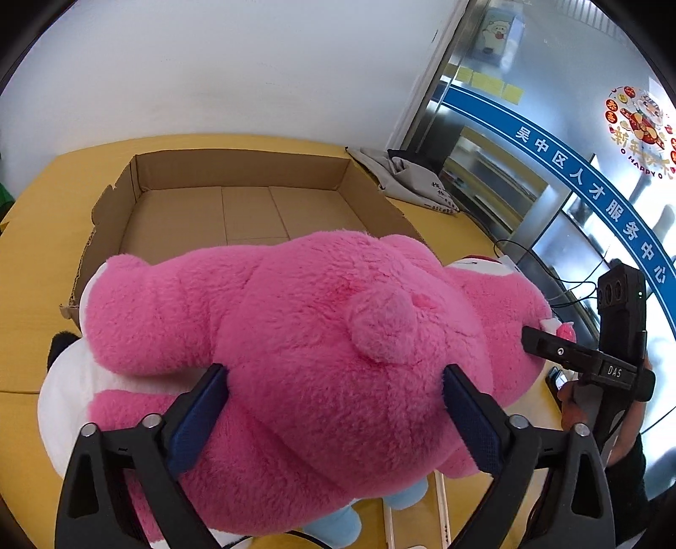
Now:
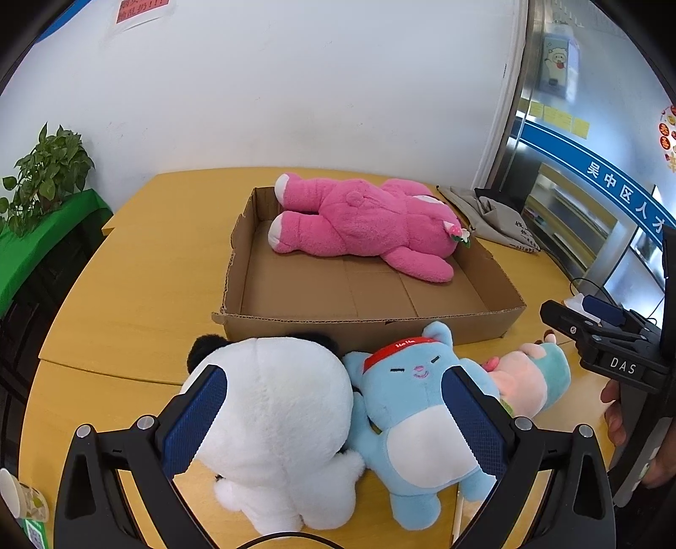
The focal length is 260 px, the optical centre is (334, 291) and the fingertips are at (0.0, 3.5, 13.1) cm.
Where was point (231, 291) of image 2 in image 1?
[86, 274]
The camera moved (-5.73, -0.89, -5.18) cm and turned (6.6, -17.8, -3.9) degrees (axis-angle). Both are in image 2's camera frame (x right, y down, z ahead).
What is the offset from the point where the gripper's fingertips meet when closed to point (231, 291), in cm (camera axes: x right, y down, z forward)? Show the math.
Match in image 1: (86, 274)
Lens distortion: too large to triangulate
Estimated depth: about 30.5 cm
Right of the camera: about -12.8 cm
Down from the camera: about 0.1 cm
From the fingertips = (right, down, depth) - fingertips = (-12.8, 0.1, 30.5) - (0.0, 3.5, 13.1) = (-12.8, -3.4, 17.4) cm
If I closed now, would that point be between the fingertips? no
